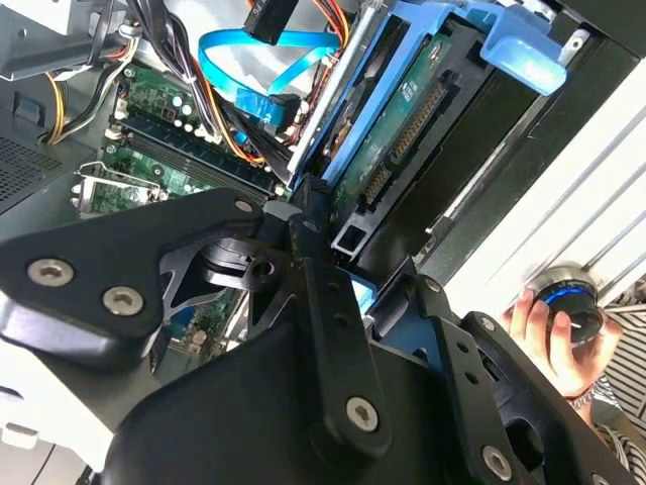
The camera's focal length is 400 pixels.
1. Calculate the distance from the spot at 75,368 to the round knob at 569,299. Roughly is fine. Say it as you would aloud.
four hundred forty-three millimetres
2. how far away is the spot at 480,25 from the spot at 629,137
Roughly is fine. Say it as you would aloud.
three hundred twenty-eight millimetres
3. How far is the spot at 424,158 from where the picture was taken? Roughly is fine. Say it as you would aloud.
one hundred twenty-three millimetres
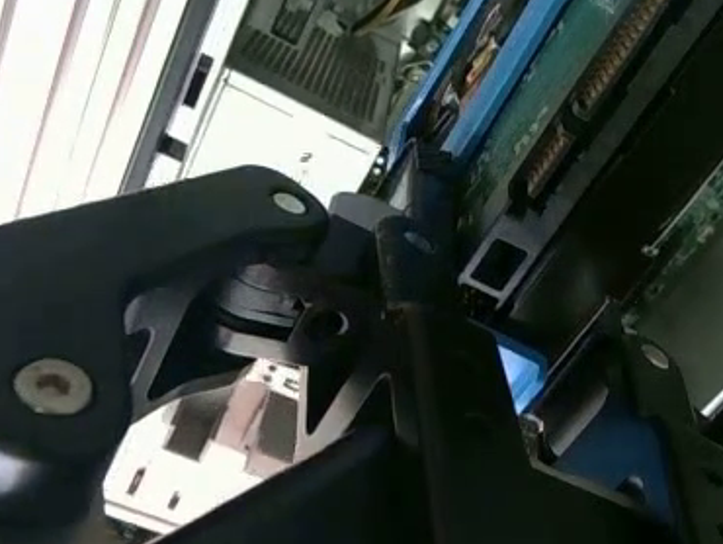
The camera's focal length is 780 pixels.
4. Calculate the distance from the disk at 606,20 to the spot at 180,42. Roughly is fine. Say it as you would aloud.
two hundred fifty-six millimetres
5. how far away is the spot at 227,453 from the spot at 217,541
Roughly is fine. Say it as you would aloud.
six hundred eighty-two millimetres
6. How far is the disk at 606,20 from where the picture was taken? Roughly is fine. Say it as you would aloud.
one hundred fifteen millimetres
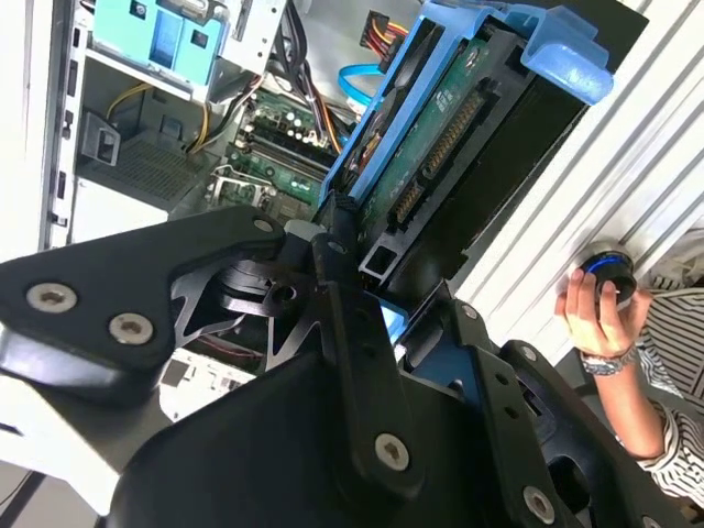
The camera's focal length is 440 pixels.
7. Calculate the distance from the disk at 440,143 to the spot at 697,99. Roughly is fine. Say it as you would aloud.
four hundred ninety-nine millimetres
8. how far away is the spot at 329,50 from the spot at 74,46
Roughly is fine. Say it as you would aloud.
two hundred thirty-six millimetres
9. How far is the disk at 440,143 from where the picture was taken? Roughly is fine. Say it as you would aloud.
one hundred sixteen millimetres
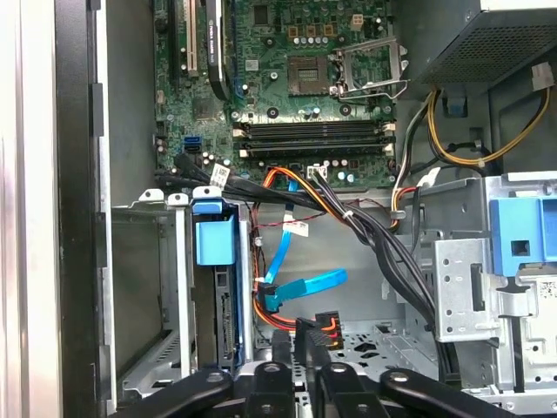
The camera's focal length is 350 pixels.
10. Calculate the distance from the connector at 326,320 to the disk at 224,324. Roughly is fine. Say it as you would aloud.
sixty-four millimetres
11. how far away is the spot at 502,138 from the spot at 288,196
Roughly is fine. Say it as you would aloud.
two hundred thirty-six millimetres
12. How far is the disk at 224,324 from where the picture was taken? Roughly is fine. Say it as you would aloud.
two hundred thirteen millimetres
